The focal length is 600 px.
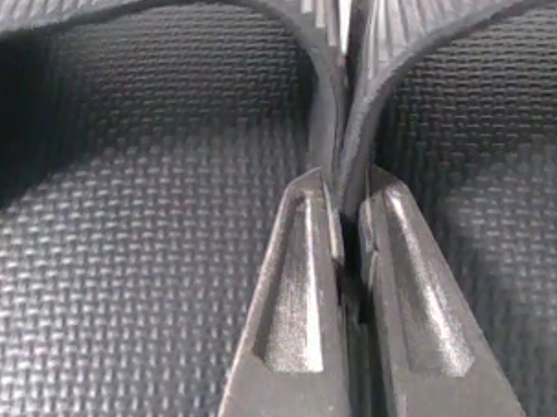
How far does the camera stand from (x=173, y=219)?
0.209 metres

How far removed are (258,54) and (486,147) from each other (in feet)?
0.312

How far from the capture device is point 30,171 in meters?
0.218

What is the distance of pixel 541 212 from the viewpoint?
201 mm

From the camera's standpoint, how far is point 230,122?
226mm

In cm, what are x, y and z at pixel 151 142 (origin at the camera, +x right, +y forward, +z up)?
(-4.7, 22.3, 2.5)

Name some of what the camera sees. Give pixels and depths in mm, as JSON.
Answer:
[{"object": "black slippers", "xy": [124, 294], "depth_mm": 192}]

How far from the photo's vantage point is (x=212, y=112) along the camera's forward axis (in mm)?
228

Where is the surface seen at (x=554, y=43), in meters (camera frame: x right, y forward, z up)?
(0.107, 0.229, 0.065)

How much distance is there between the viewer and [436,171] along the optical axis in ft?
0.686

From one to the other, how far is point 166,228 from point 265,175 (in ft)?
0.130

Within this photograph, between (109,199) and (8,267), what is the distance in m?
0.040

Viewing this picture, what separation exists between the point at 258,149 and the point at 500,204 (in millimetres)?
88

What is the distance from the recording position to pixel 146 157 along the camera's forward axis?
22.1 cm

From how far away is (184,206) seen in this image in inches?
8.33
